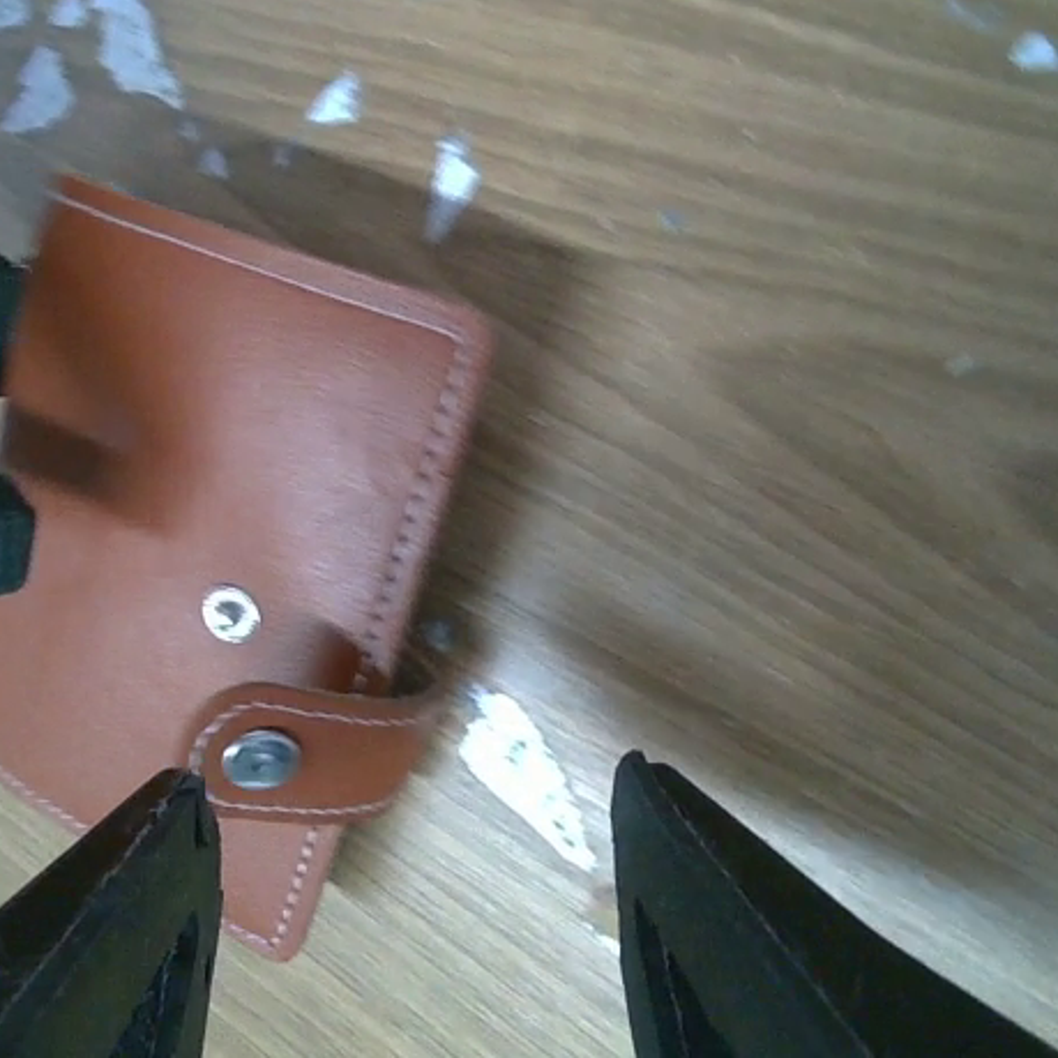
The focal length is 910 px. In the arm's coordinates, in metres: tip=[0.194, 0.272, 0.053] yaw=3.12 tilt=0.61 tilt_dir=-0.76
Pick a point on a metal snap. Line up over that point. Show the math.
Metal snap: at (261, 759)
Going straight down, the gripper lands at: (547, 716)
Error right in the picture ~ -0.026 m
Error up in the picture ~ 0.000 m
Picture right, in the arm's axes = (cos(yaw), sin(yaw)) = (cos(3.12), sin(3.12)) = (-1.000, 0.022)
Picture up, in the arm's axes = (-sin(yaw), cos(yaw)) = (-0.022, -1.000)
Move = error right * picture right + error up * picture up = -0.026 * (-1.000, 0.022) + 0.000 * (-0.022, -1.000) = (0.026, -0.001) m
Target = tip + move = (0.194, 0.272) + (0.026, -0.001) = (0.220, 0.271) m
Distance to move = sqrt(0.026**2 + (-0.001)**2) = 0.026 m
Lined up before moving (within 0.02 m)? 0.026 >= 0.02, so no
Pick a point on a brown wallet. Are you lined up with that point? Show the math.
Brown wallet: at (236, 422)
Going straight down, the gripper lands at: (547, 716)
Error right in the picture ~ -0.037 m
Error up in the picture ~ 0.043 m
Picture right, in the arm's axes = (cos(yaw), sin(yaw)) = (cos(3.12), sin(3.12)) = (-1.000, 0.022)
Picture up, in the arm's axes = (-sin(yaw), cos(yaw)) = (-0.022, -1.000)
Move = error right * picture right + error up * picture up = -0.037 * (-1.000, 0.022) + 0.043 * (-0.022, -1.000) = (0.036, -0.044) m
Target = tip + move = (0.194, 0.272) + (0.036, -0.044) = (0.230, 0.228) m
Distance to move = sqrt(0.036**2 + (-0.044)**2) = 0.057 m
Lined up (within 0.02 m)? 0.057 >= 0.02, so no
